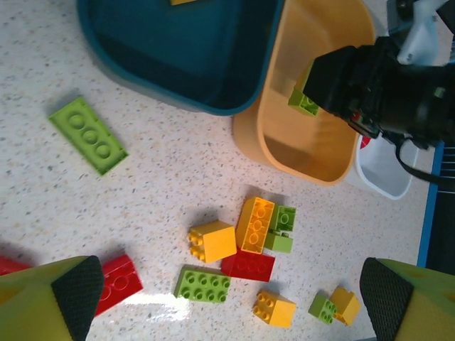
### Picture-wise, does getting the yellow lego at (258, 209) to the orange container at (311, 148) require moving it down or up?
up

### How does the orange container at (311, 148) compare with the green lego at (76, 121) in distance from the camera? Answer farther or closer.
farther

### With the yellow lego at (258, 209) as reference, answer right or left: where is the yellow brick at (343, 298) in the image?
right

### When the green lego at (76, 121) is moved to the orange container at (311, 148), does it go right or left in the photo?
right

### Is the green lego at (76, 121) narrow enough for the jaws at an opening of 7 cm? True or false?
True

### If the orange container at (311, 148) were slid to the yellow brick at (343, 298), which way would it move in the image, down or up?
down

### Would a robot that picked up the yellow brick at (343, 298) and carried it to the green lego at (76, 121) need to move it farther from the camera or closer to the camera?
closer

